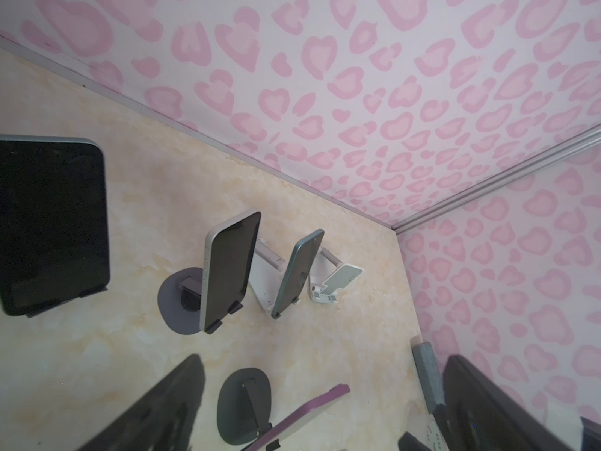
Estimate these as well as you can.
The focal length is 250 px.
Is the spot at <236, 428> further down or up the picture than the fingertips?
down
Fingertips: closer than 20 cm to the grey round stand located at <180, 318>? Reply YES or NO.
NO
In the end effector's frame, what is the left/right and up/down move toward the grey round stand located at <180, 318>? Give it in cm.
19.0 left / 16.7 down
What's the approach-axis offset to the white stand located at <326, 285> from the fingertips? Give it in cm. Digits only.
33.8
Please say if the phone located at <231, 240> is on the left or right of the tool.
left
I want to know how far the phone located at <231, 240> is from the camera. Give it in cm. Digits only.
25.4
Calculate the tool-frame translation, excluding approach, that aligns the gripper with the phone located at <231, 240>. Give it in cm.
9.4 left / 4.0 down
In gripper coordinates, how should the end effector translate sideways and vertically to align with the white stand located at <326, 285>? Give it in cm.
0.4 right / 24.4 down
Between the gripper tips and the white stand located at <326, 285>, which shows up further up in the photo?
the white stand located at <326, 285>
